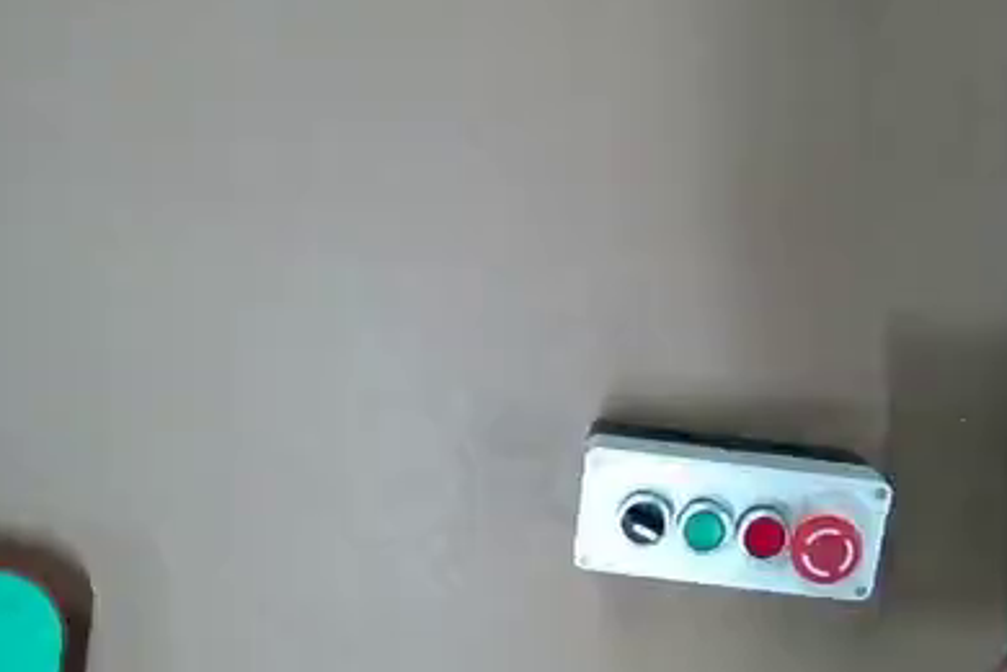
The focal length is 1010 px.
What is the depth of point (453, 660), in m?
0.65
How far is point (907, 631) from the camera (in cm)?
64.5
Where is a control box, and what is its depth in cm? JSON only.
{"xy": [729, 513], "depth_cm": 55.5}
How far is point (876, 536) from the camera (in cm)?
55.9
